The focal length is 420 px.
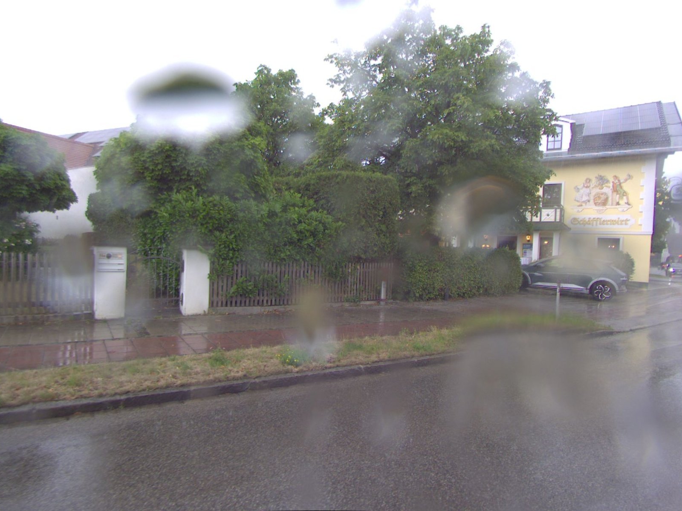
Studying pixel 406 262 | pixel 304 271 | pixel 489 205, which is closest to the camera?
pixel 304 271

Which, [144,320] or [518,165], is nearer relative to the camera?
[144,320]

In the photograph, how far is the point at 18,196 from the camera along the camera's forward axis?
10.2 metres

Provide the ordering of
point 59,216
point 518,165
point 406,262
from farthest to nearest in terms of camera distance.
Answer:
point 59,216 → point 518,165 → point 406,262

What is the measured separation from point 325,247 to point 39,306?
19.4ft

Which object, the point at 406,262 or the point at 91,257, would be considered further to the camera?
the point at 406,262

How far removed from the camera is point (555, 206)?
76.3ft

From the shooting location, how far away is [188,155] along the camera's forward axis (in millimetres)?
7968

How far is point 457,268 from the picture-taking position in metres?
13.5

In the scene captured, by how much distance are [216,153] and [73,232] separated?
73.6 feet

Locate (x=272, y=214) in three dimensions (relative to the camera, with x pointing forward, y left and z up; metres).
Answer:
(9.41, 1.55, 0.89)

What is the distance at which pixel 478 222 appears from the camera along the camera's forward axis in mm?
12987

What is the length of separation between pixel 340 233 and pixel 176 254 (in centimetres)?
405

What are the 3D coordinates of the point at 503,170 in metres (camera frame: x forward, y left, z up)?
(14.53, -5.48, 2.77)

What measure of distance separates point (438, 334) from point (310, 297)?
11.9 ft

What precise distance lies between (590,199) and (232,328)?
22201mm

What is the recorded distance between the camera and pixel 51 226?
27.1 metres

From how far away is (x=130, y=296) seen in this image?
8.91 meters

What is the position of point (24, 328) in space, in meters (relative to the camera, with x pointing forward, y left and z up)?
(6.53, 5.13, -1.14)

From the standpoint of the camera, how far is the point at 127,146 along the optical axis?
315 inches

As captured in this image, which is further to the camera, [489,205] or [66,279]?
[489,205]

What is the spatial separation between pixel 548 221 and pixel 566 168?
10.9ft

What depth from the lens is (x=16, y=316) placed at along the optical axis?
6.55 m
